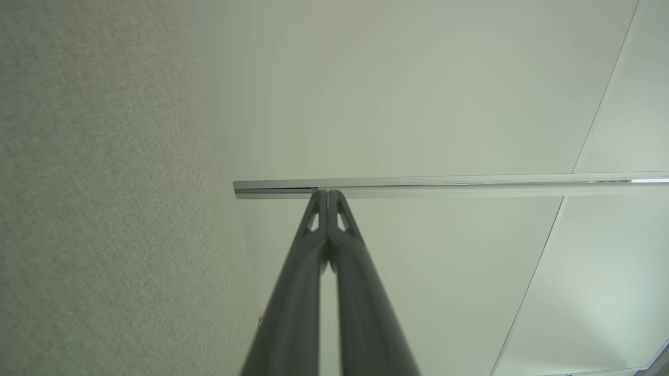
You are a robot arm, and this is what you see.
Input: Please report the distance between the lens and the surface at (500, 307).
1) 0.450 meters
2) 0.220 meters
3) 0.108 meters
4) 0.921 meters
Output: 4
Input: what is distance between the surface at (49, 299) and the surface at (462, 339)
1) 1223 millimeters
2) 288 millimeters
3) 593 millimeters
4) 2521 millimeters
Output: 1
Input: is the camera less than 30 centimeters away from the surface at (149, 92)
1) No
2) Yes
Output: 2
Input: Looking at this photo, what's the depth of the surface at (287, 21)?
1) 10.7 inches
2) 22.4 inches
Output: 2
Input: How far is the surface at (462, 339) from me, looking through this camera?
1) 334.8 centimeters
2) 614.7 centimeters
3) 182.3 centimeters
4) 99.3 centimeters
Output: 4
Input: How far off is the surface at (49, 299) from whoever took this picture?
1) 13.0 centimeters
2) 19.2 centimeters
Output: 1
